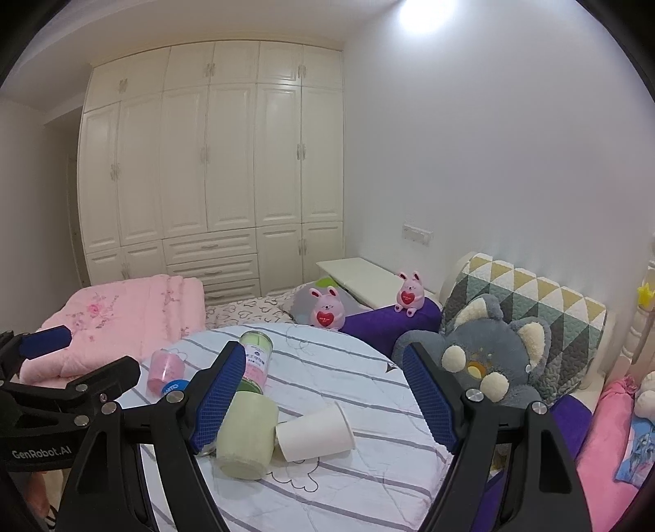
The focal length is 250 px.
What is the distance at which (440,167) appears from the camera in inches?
45.85

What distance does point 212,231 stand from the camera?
1.879 m

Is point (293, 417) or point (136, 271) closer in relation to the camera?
point (293, 417)

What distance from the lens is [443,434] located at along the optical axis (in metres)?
0.068

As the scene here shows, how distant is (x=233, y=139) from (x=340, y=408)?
2.043 m

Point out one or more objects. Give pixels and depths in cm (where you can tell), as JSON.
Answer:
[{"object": "round table", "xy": [336, 503]}, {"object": "pale green cup", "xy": [245, 433], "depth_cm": 24.6}, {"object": "white paper cup", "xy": [315, 431], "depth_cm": 26.6}]

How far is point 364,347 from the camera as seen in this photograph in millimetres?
523

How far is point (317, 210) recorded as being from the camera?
2173mm

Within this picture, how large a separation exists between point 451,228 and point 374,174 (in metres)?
0.798

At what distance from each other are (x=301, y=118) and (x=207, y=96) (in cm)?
83.1

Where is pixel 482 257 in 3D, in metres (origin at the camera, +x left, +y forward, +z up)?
(-0.690, 0.940, 0.103)

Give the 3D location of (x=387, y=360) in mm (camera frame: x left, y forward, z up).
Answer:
(-128, 478, -159)

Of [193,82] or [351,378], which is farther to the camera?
[193,82]

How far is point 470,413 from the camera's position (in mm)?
67

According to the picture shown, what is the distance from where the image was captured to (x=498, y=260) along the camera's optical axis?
0.881m

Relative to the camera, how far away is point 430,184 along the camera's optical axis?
1265mm

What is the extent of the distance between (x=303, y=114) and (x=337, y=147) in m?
0.432

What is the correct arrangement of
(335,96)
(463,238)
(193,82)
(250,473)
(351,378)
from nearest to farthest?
(250,473), (351,378), (463,238), (193,82), (335,96)
